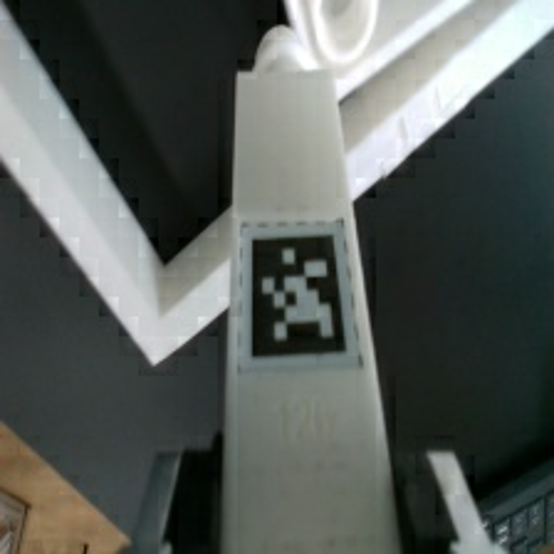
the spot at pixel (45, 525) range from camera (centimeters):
147
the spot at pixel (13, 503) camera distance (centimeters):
138
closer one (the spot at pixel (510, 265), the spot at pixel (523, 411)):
spot at pixel (510, 265)
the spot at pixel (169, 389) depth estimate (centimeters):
33
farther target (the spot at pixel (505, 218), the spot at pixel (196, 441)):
spot at pixel (196, 441)
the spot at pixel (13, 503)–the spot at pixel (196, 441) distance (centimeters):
139
